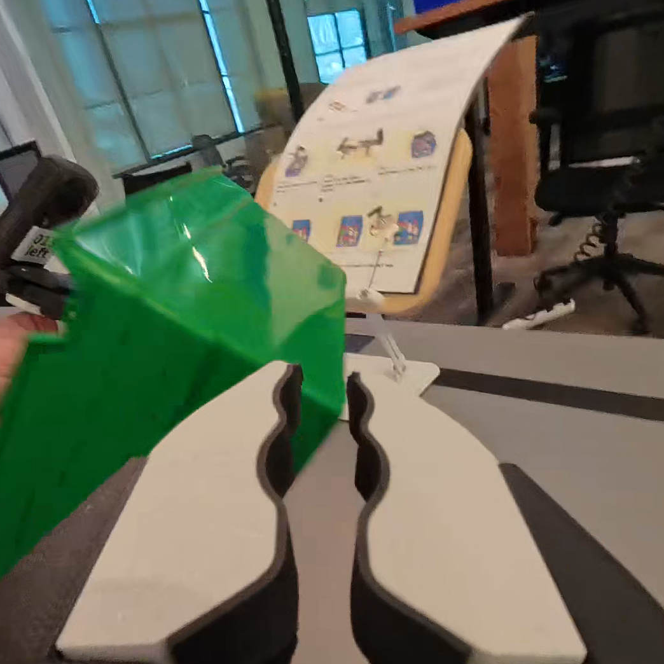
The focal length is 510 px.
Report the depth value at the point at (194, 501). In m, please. 0.080 meters
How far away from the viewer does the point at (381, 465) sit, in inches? 3.6 inches
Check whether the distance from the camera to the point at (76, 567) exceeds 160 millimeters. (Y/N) N
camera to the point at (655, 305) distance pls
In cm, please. 220.3 centimeters
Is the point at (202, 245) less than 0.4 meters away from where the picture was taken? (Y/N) Y
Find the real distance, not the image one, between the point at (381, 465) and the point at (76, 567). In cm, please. 5.2 centimeters
